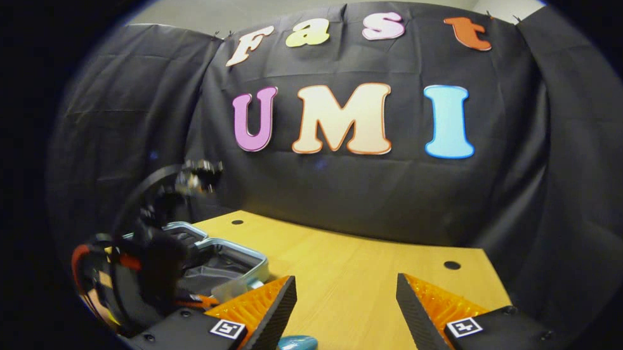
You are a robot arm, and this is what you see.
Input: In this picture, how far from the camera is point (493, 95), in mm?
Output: The camera is 474 mm from point (493, 95).
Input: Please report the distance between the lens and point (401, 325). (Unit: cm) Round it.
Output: Approximately 27 cm.
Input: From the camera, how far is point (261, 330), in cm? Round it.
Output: Estimated at 7 cm.
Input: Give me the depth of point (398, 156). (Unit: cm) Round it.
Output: Roughly 66 cm.
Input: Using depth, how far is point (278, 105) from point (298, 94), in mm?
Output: Approximately 105 mm.
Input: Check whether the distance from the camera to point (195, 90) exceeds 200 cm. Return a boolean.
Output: false
